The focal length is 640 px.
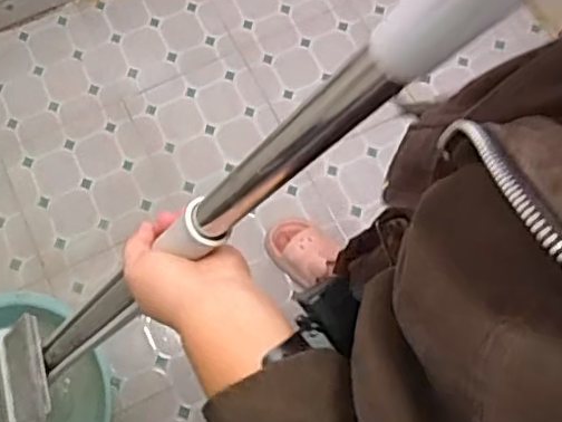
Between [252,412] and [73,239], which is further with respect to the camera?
[73,239]

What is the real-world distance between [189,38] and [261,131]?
28.7 centimetres

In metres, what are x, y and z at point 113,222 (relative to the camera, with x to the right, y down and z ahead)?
(-0.363, 0.026, 1.366)

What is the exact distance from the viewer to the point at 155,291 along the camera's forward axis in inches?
16.41

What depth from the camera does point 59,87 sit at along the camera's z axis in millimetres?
1421

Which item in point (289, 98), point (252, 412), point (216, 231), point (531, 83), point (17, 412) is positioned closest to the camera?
point (531, 83)

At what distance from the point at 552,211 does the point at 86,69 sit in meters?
1.381

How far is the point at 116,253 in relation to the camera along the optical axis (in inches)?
52.20

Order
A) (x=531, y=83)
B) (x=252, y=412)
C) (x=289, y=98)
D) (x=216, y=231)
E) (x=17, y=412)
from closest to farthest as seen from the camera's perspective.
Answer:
(x=531, y=83) < (x=252, y=412) < (x=216, y=231) < (x=17, y=412) < (x=289, y=98)

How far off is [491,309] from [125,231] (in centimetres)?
119.5

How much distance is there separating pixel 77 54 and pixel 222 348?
1.229 meters

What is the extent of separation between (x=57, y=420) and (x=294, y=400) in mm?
995

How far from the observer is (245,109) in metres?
1.475

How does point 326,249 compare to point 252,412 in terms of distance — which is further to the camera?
point 326,249

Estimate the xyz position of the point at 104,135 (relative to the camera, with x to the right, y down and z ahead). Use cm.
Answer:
(-40.0, -16.9, 141.0)

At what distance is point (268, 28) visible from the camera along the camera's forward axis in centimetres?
154.7

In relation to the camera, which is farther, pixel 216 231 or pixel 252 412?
pixel 216 231

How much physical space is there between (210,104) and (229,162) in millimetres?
149

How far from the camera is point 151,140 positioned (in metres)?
1.418

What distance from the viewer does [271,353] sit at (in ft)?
1.263

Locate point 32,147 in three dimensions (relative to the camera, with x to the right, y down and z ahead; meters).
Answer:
(-0.559, -0.139, 1.379)

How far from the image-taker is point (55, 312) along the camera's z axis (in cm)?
118.9

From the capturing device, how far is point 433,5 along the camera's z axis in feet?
0.758
